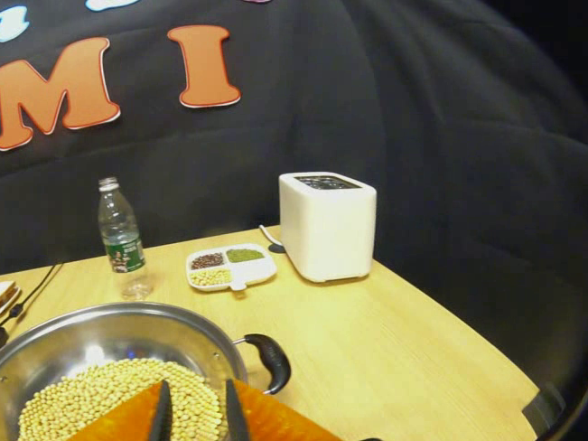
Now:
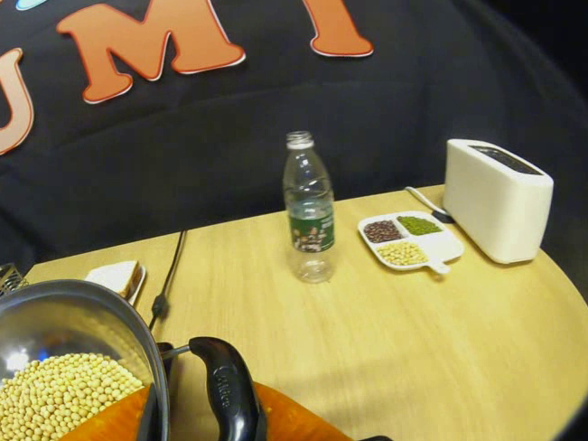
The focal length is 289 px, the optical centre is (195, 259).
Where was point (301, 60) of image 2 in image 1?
[169, 113]
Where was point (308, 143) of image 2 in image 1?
[114, 185]
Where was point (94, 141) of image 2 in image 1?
[0, 182]
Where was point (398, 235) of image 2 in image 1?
[219, 263]
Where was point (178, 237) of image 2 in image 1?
[54, 267]
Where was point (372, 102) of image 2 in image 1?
[233, 148]
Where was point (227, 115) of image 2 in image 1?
[100, 165]
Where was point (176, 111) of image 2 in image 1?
[63, 161]
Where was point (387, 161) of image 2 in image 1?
[248, 201]
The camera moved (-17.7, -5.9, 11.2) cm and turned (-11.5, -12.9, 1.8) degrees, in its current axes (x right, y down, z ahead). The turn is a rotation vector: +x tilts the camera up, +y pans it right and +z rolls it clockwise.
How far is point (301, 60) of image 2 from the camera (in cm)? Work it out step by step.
In image 1: (169, 113)
Lens distortion: too large to triangulate
Depth ≈ 45.3 cm
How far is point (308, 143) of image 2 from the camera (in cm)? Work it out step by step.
In image 1: (114, 185)
Lens distortion: too large to triangulate
Depth ≈ 30.5 cm
